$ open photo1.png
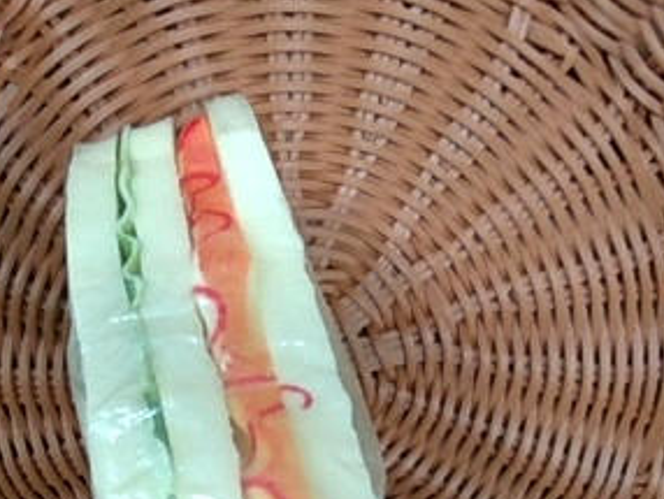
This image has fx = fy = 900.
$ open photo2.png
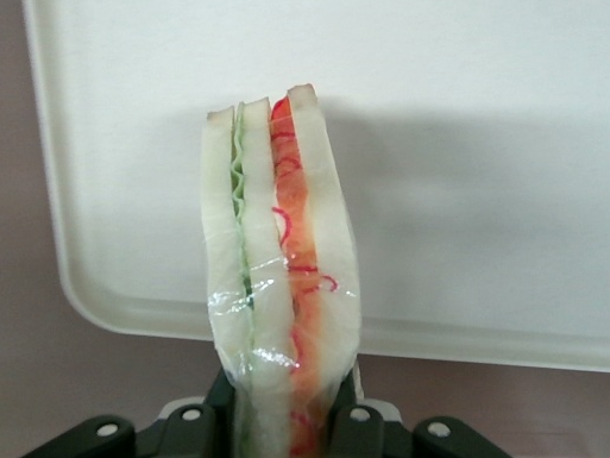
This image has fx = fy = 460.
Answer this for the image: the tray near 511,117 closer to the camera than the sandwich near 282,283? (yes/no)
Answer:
No
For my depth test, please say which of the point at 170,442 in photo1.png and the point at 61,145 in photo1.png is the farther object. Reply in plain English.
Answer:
The farther one is the point at 61,145 in photo1.png.
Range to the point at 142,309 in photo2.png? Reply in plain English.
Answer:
About 0.279 m from the camera.
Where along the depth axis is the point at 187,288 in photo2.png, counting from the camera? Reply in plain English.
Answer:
Looks like 0.271 m.
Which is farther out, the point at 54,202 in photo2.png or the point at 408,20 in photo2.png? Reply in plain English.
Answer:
Probably the point at 54,202 in photo2.png.
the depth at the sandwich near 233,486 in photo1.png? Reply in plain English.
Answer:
The sandwich near 233,486 in photo1.png sits about 0.152 m away.
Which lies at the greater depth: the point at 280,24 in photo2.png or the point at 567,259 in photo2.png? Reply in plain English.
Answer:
The farther one is the point at 567,259 in photo2.png.
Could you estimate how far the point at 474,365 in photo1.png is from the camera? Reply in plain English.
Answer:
The depth is 0.251 m.
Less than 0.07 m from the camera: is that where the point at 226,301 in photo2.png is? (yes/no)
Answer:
No
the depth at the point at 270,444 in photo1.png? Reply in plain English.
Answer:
It's 0.157 m away.
